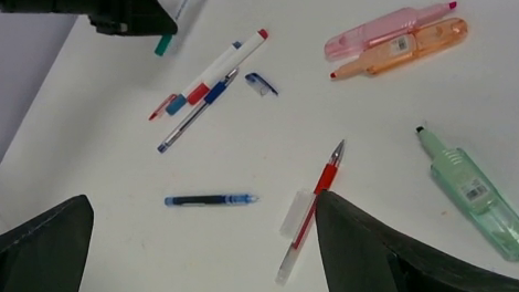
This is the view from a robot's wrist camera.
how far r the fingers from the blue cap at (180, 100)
0.396 m
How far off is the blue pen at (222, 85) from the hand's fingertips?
0.361 m
